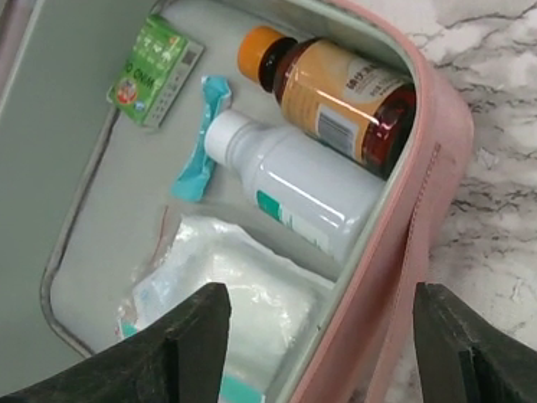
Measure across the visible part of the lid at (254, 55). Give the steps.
True size ≈ 2.6 cm
Edges: (244, 75), (269, 28)
Size in pixels = √((269 − 244)² + (75 − 28)²) = 53 px
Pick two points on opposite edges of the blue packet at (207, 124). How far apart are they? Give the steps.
True size ≈ 7.4 cm
Edges: (186, 201), (221, 76)
Size in pixels = √((221 − 186)² + (201 − 76)²) = 130 px
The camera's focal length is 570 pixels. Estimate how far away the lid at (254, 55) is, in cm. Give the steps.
Distance = focal length × true size / size in pixels = 570 × 2.6 / 53 = 28.0 cm
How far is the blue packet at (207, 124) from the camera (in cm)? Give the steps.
Distance = focal length × true size / size in pixels = 570 × 7.4 / 130 = 32.4 cm
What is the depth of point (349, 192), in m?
0.25
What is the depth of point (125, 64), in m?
0.33
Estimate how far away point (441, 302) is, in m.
0.12
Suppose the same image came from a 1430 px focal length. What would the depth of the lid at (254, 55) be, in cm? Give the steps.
Distance = focal length × true size / size in pixels = 1430 × 2.6 / 53 = 70.2 cm
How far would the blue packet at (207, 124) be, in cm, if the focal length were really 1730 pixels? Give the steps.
Distance = focal length × true size / size in pixels = 1730 × 7.4 / 130 = 98.5 cm
